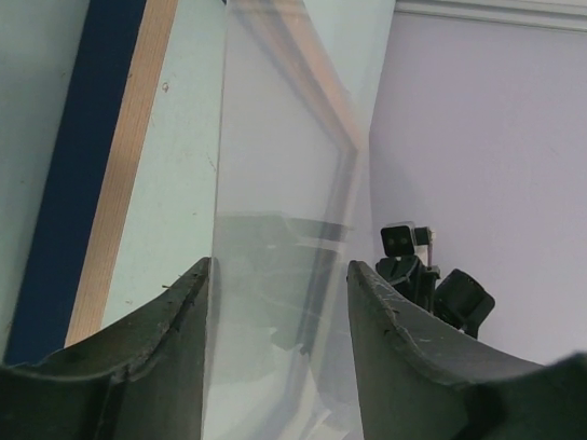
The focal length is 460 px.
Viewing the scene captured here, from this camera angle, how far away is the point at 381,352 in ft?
0.29

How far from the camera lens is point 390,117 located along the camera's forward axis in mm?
763

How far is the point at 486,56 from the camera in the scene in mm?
717

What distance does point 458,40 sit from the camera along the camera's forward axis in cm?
72.6

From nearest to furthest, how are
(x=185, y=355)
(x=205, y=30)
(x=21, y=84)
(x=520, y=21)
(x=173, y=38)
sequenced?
1. (x=185, y=355)
2. (x=21, y=84)
3. (x=173, y=38)
4. (x=205, y=30)
5. (x=520, y=21)

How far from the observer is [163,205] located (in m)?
0.20

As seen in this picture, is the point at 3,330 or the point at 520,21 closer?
the point at 3,330

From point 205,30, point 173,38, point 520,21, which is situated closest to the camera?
point 173,38

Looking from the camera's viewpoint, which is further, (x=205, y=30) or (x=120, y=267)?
(x=205, y=30)

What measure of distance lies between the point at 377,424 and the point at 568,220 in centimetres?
74.1

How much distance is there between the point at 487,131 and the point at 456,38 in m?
0.15

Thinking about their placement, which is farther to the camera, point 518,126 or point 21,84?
point 518,126

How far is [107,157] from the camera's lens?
0.13 meters

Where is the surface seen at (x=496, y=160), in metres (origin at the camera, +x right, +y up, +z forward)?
(0.321, 0.094, 0.728)

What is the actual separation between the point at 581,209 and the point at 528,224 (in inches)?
3.05

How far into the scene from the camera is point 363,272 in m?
0.13

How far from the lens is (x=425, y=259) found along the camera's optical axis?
60.1 centimetres

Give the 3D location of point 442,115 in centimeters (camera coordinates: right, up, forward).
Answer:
(24.0, 16.7, 74.2)

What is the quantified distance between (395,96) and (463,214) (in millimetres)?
221

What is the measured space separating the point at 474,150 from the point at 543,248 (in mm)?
188

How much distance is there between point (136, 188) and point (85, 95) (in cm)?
5.0

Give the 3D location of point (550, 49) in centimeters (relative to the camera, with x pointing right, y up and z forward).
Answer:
(38.8, 25.8, 69.1)

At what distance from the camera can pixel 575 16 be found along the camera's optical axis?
2.176ft
